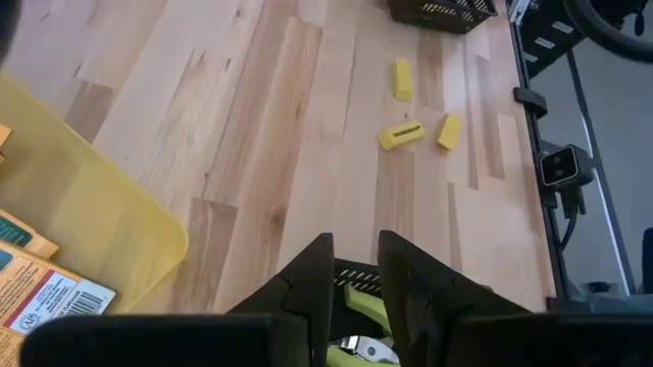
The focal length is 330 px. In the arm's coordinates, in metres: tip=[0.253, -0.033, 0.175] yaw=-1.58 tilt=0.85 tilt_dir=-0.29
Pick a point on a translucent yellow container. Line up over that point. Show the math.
Translucent yellow container: pixel (68, 194)
Where the gripper would land: (273, 307)
Offset right in the image ≈ -0.170 m
Offset up in the image ≈ 0.077 m
Image right, in the arm's axes = (cos(yaw), sin(yaw)) = (cos(-1.58), sin(-1.58)) = (-0.009, -1.000)
Image up, in the arm's axes = (-sin(yaw), cos(yaw)) = (1.000, -0.009)
Move = offset right × image right + offset up × image up = -0.170 × (-0.009, -1.000) + 0.077 × (1.000, -0.009) = (0.079, 0.169) m
New position = tip + move = (0.253, -0.033) + (0.079, 0.169) = (0.332, 0.136) m
Length of the move = √(0.079² + 0.169²) = 0.187 m
Lined up already (within 0.02 m)? 0.187 ≥ 0.02, so no
